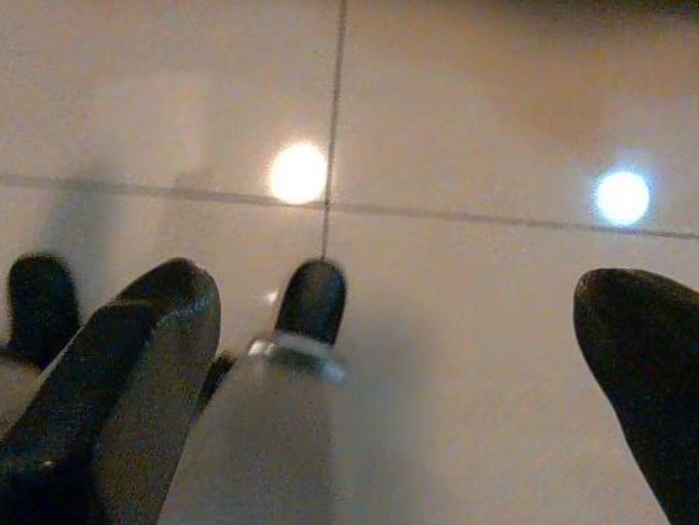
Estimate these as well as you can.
(1) Estimate the distance from the camera to the point at 210,175. Report lengths in centimetres. Round it. Return JSON.
Solution: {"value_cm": 61}
(2) From the camera's point of view, which is nearer: the point at 647,308 or the point at 143,238? Return JSON.
Solution: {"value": "point at 647,308"}
(3) checking depth order, the point at 419,198 or the point at 672,499 nearer the camera? Return JSON.
Solution: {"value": "point at 672,499"}
(4) Please tell me the depth of the point at 451,261 as seen from the camera. Report lengths in centimetres. Round it. Return JSON.
Solution: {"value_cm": 62}
(5) Can you tell how far the point at 357,326 is from the camera? Report lengths in centimetres. Round it. Return JSON.
Solution: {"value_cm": 62}
